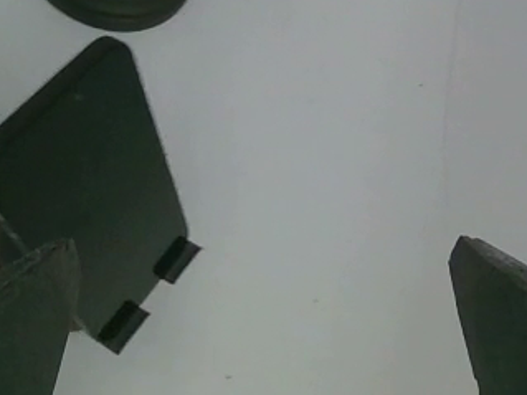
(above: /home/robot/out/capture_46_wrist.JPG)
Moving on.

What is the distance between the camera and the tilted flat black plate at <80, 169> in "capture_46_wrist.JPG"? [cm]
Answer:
23.9
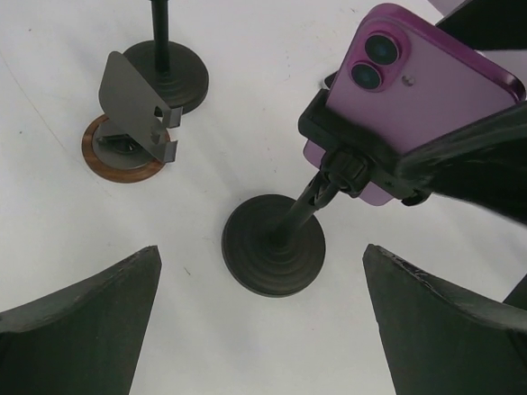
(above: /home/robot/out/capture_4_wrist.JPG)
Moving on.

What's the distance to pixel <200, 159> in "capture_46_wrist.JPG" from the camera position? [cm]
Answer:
39.7
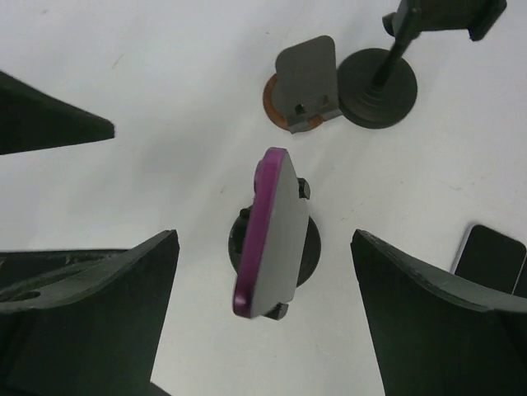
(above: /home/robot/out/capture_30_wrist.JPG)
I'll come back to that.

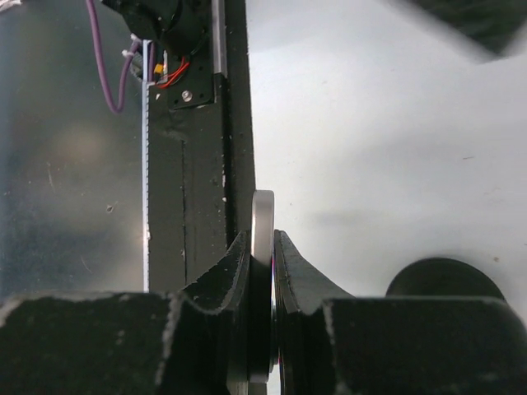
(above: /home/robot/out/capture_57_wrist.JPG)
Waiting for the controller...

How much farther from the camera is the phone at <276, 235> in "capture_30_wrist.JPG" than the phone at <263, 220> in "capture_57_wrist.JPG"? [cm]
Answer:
2.6
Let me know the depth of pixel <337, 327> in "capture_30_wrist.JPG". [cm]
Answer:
38.3
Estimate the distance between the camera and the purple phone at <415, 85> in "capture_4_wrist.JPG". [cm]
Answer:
14.9
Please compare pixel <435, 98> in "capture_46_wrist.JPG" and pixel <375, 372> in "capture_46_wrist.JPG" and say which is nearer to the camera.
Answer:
pixel <375, 372> in "capture_46_wrist.JPG"
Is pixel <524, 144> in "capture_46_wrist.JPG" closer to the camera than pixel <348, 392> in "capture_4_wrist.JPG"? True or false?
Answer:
false
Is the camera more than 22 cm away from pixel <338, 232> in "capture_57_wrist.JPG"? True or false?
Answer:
true
